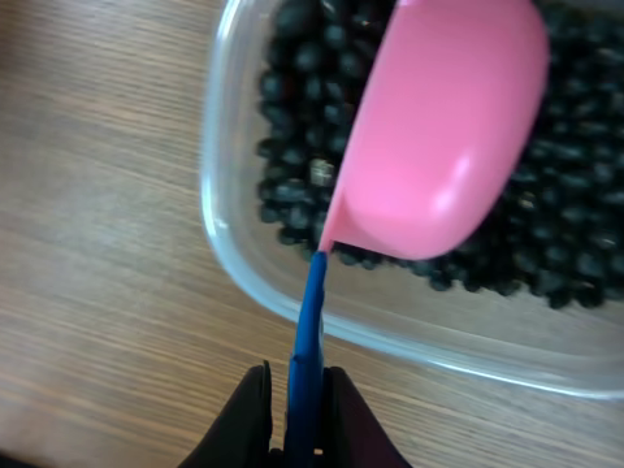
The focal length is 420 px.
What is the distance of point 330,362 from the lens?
25.0 cm

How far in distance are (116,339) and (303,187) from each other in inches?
8.04

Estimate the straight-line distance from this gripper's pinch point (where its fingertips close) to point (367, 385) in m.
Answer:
0.17

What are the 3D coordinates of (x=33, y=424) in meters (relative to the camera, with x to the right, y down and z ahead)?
(-0.237, 0.162, 0.348)

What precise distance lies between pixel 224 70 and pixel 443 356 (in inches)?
4.43

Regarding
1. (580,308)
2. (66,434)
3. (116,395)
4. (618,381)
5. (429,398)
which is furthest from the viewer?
(66,434)

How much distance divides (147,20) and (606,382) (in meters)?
0.21

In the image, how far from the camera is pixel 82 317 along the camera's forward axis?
27.0 cm

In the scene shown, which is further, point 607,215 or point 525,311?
point 525,311

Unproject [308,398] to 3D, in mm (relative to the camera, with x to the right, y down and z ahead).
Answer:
(-1, 31, 79)

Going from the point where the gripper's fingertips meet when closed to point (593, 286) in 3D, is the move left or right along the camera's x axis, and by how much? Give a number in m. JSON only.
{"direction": "right", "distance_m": 0.101}

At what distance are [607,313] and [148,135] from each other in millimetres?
234

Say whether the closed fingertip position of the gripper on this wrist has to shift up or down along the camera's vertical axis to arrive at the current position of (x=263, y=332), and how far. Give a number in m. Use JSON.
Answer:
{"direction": "down", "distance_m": 0.023}

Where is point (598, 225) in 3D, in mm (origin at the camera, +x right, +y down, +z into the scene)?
(95, -3, 142)

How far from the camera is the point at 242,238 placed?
13.5 cm

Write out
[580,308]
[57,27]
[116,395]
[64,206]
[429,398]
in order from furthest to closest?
[116,395] > [429,398] > [64,206] > [580,308] > [57,27]

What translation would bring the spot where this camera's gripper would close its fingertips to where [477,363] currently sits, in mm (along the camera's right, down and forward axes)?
(59, 9, 49)

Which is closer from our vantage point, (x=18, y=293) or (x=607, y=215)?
(x=607, y=215)

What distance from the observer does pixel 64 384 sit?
12.20 inches

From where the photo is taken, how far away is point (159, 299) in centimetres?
25.0

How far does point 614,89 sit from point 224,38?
0.370ft

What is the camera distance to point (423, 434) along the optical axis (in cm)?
26.6

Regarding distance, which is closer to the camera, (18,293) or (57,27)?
(57,27)

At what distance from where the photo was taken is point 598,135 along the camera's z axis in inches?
5.21

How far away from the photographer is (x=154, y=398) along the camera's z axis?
299 mm

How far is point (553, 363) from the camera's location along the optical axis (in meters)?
0.22

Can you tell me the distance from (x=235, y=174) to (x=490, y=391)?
0.20 metres
